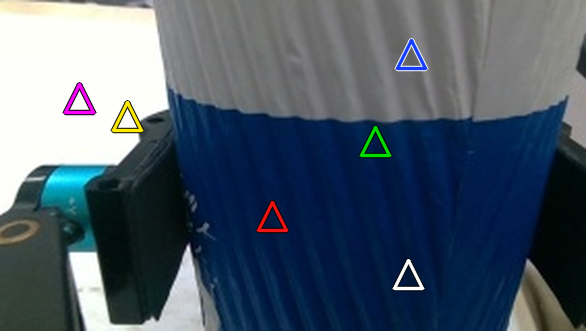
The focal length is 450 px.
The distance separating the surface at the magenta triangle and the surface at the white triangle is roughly 14 inches.
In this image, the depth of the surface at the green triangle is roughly 2 inches.
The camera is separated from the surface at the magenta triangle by 14 inches.
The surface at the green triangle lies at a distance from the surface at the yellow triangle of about 13 inches.
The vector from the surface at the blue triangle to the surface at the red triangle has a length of 1 inch.
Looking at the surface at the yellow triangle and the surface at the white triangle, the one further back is the surface at the yellow triangle.
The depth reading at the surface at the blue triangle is 2 inches.
